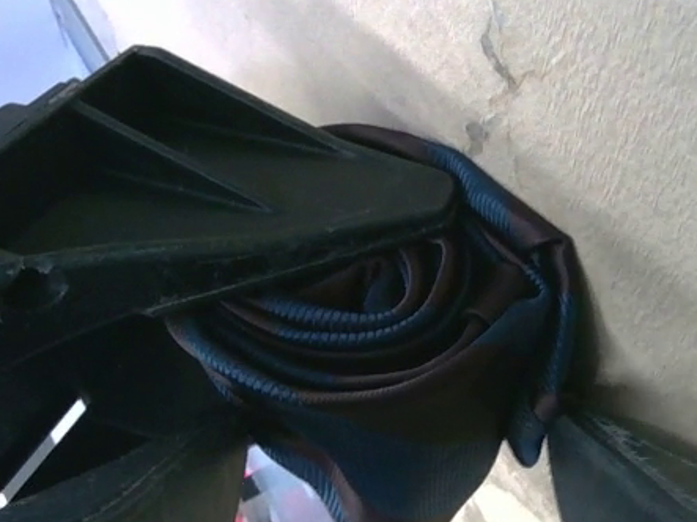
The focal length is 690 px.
[request] What's the camera's distance to pixel (438,304) (centimeters)?
[reply] Approx. 12.7cm.
[request] Guess how far pixel (675,183) is from the lens. Measure in centimeters.
[reply] Approx. 9.5cm.
[request] Let me know the depth of pixel (557,202). Measure in centimeters.
[reply] Approx. 12.2cm.
[request] Pixel (180,249): less than 6cm from camera?
[reply] Nope.
[request] How far apart are pixel (180,249) and pixel (488,349) in real space, point to point (centimeters)?
[reply] Approx. 5.7cm.
